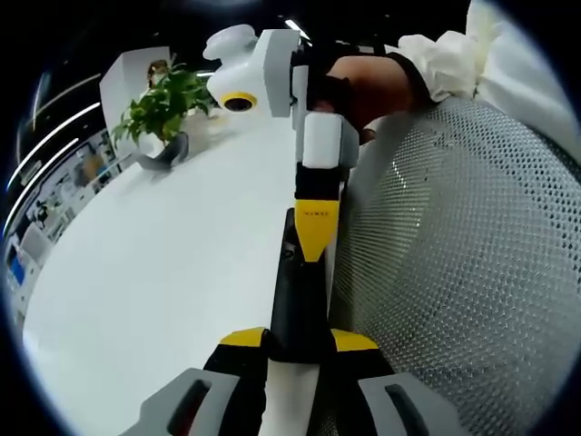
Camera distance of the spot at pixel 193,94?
Approximately 40.4 centimeters.
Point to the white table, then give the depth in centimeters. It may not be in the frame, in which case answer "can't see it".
154,263, 18.1 centimeters
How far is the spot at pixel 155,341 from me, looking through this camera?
Approximately 11.3 centimeters.
